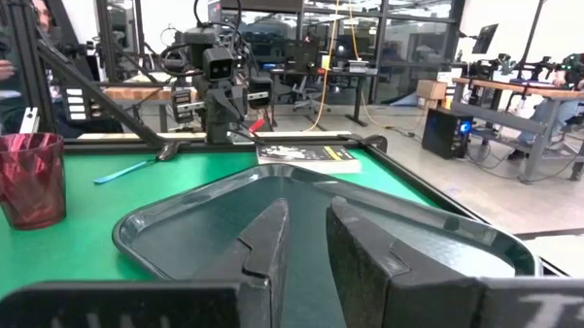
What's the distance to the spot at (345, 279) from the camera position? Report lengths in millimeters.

85

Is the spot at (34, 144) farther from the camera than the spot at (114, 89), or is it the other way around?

spot at (114, 89)

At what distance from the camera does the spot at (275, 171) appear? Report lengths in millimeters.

602

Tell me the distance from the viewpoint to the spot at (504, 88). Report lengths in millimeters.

2698

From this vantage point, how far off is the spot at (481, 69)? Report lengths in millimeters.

3145

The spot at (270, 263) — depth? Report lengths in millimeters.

64

